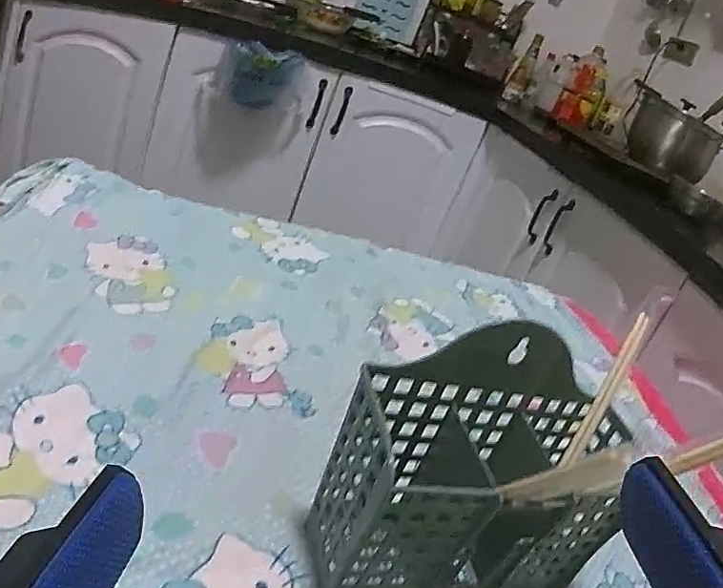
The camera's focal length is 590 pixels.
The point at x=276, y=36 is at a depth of 128.3 centimetres.
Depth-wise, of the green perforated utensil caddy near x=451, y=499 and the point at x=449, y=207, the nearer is the green perforated utensil caddy near x=451, y=499.
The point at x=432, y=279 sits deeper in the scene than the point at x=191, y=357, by 29.0 centimetres.
